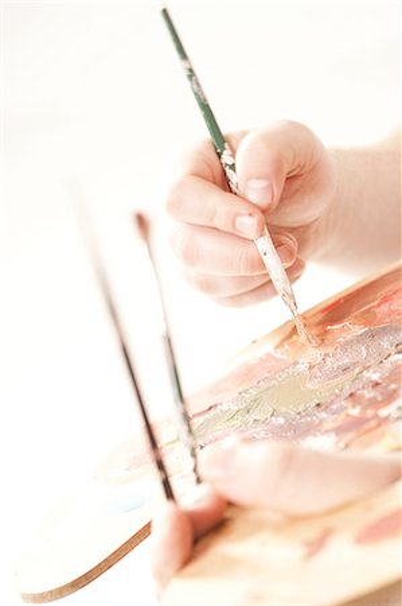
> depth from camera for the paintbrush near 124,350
~80.6 cm
